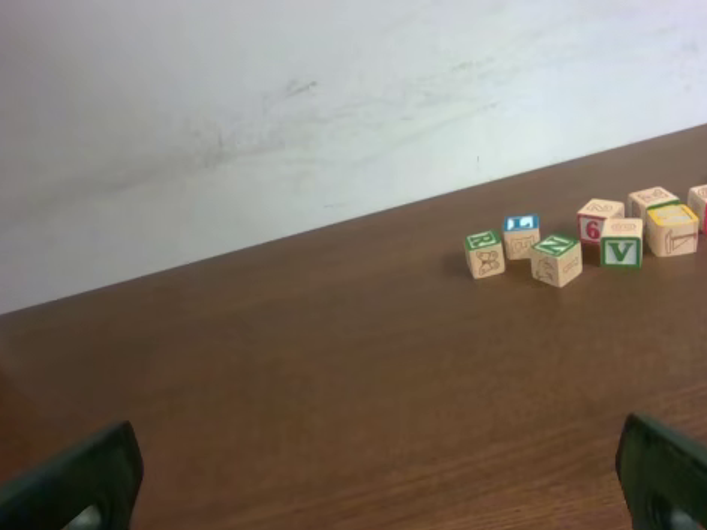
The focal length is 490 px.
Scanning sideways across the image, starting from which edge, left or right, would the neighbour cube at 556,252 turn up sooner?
Right
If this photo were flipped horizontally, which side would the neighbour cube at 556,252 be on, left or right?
Left
